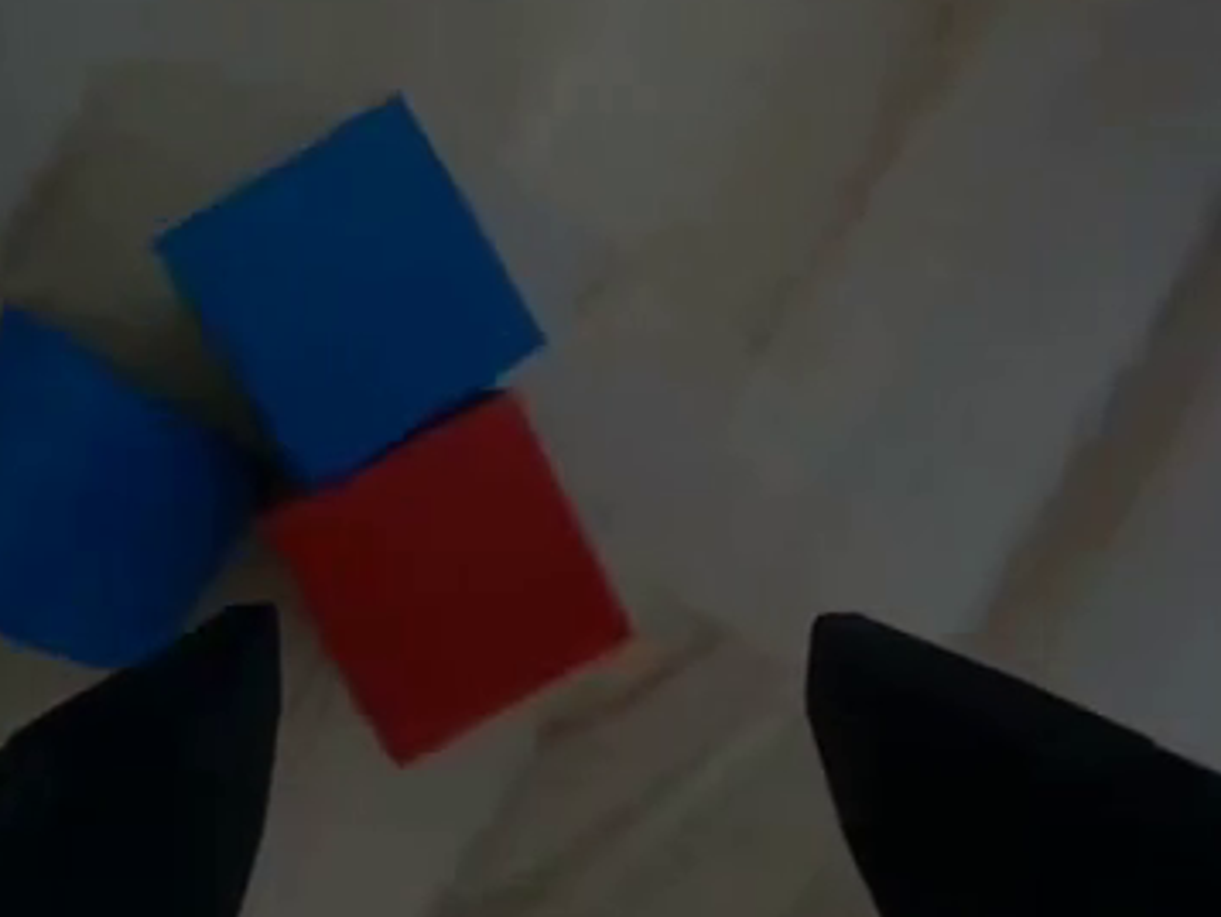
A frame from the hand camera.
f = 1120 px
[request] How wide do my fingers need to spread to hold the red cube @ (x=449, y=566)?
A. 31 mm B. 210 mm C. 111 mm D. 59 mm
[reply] A
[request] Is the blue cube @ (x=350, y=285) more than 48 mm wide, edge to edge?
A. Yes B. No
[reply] B
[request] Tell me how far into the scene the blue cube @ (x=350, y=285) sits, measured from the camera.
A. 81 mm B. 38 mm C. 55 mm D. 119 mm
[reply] D
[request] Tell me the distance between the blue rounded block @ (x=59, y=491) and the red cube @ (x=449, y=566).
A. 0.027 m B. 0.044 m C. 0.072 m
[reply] B
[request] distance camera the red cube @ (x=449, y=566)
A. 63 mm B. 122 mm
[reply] B
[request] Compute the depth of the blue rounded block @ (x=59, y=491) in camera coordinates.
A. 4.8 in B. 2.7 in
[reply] A
